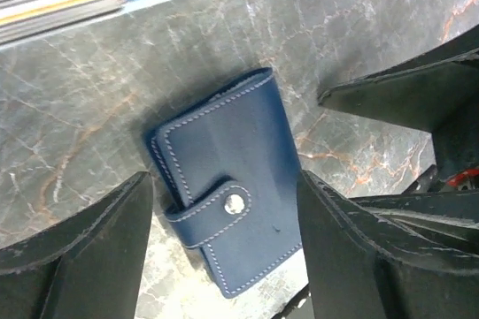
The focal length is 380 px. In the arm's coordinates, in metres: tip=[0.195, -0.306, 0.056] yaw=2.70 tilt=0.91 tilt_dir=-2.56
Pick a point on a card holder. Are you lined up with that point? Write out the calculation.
Card holder: at (223, 153)
Spot straight below the gripper: (184, 164)
Error right in the image ≈ 0.022 m
Error up in the image ≈ 0.004 m
Image right, in the arm's axes = (cos(yaw), sin(yaw)) = (cos(2.70), sin(2.70)) = (-0.904, 0.427)
Image up, in the arm's axes = (-sin(yaw), cos(yaw)) = (-0.427, -0.904)
Move = error right · image right + error up · image up = 0.022 · (-0.904, 0.427) + 0.004 · (-0.427, -0.904) = (-0.022, 0.006) m
Target = tip + move = (0.195, -0.306) + (-0.022, 0.006) = (0.173, -0.300) m
Distance to move = √((-0.022)² + 0.006²) = 0.023 m
Lined up (within 0.02 m)? 0.023 ≥ 0.02, so no
